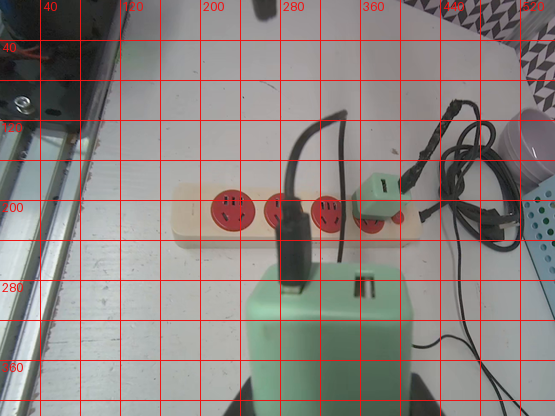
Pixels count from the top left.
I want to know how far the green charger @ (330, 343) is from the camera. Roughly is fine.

~63 mm.

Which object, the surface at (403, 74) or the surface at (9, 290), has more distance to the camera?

The surface at (403, 74).

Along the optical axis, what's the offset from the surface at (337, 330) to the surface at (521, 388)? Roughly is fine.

~226 mm.

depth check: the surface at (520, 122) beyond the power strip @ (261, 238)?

Yep.

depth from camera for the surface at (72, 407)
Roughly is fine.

~206 mm.

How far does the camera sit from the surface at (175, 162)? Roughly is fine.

~293 mm.

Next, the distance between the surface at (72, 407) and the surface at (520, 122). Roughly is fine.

~615 mm.

